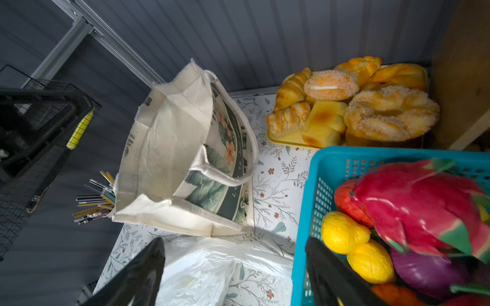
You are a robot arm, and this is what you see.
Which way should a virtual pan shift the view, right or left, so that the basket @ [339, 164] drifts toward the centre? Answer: right
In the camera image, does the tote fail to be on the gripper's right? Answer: yes
